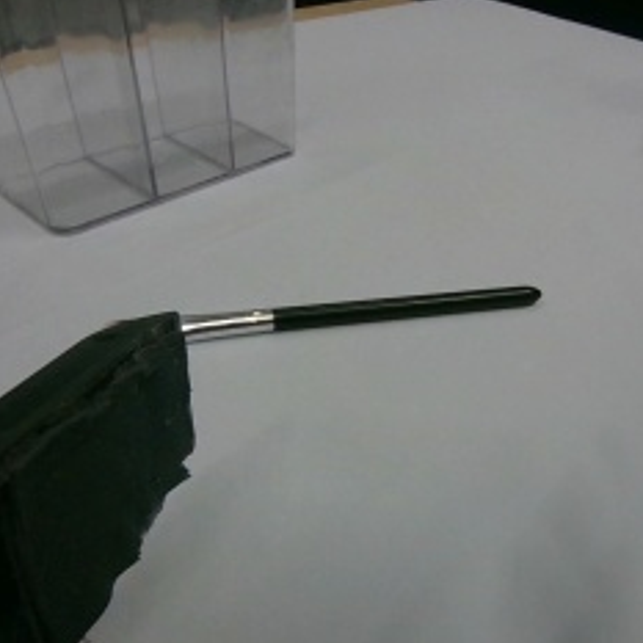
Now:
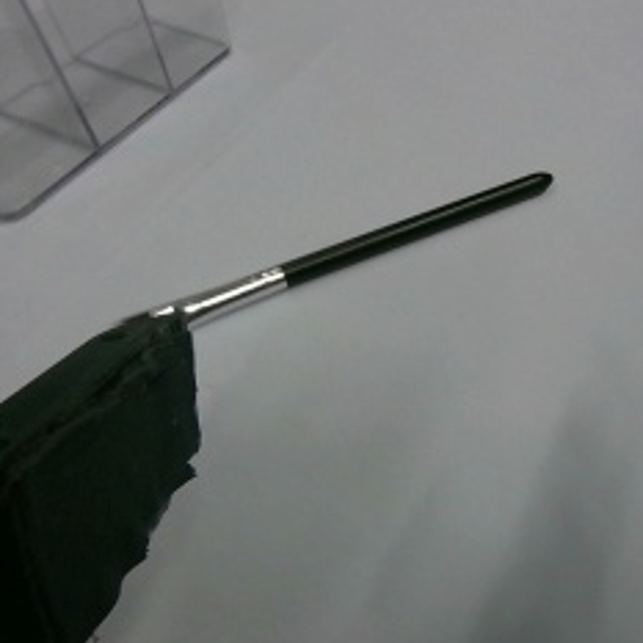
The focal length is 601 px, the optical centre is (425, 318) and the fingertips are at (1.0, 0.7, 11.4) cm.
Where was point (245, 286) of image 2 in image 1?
[237, 319]
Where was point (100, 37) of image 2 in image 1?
[190, 126]
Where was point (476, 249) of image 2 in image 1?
[455, 336]
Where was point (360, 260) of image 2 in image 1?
[346, 323]
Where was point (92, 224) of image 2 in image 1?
[127, 252]
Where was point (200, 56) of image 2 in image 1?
[265, 151]
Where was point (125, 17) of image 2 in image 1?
[214, 117]
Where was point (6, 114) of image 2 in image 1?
[94, 162]
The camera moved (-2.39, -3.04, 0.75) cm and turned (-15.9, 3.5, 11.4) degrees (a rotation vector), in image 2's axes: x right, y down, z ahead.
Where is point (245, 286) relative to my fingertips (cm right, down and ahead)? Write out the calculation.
In image 1: (237, 319)
Lens distortion: small
With the camera's turn undone = (237, 319) rotated by (15.9, -3.5, -11.4) degrees = (176, 191)
Disparity in y = 191 − 286 = -95 px
Pixels from centre = 191 − 318 = -127 px
Depth = (focal length × move down − pixels from centre × move ahead) / disparity = (601 × (-3.04) − (-127) × 0.75) / (-95) = (-1827.04 − (-95.25)) / (-95) = -1731.79 / (-95) = 18.2 cm
Right of the camera = (x − centre x) × depth / focal length = (245 − 425) × 18.2 / 601 = -5.5 cm
Down from the camera = (y − centre y) × depth / focal length = (286 − 318) × 18.2 / 601 = -1.0 cm
Offset = (right, down, depth) − fingertips = (-5.5, -1.0, 18.2) − (1.0, 0.7, 11.4) = (-6.5, -1.7, 6.8) cm
Is that point where the fingertips would close? no
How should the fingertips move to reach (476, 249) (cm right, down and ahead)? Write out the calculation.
In image 1: (455, 336)
Lens distortion: small
With the camera's turn undone = (455, 336) rotated by (15.9, -3.5, -11.4) degrees = (405, 164)
Disparity in y = 164 − 249 = -85 px
Pixels from centre = 164 − 318 = -154 px
Depth = (focal length × move down − pixels from centre × move ahead) / disparity = (601 × (-3.04) − (-154) × 0.75) / (-85) = (-1827.04 − (-115.5)) / (-85) = -1711.54 / (-85) = 20.1 cm
Right of the camera = (x − centre x) × depth / focal length = (476 − 425) × 20.1 / 601 = 1.7 cm
Down from the camera = (y − centre y) × depth / focal length = (249 − 318) × 20.1 / 601 = -2.3 cm
Offset = (right, down, depth) − fingertips = (1.7, -2.3, 20.1) − (1.0, 0.7, 11.4) = (0.7, -3.0, 8.7) cm
Is that point where the fingertips would close? no
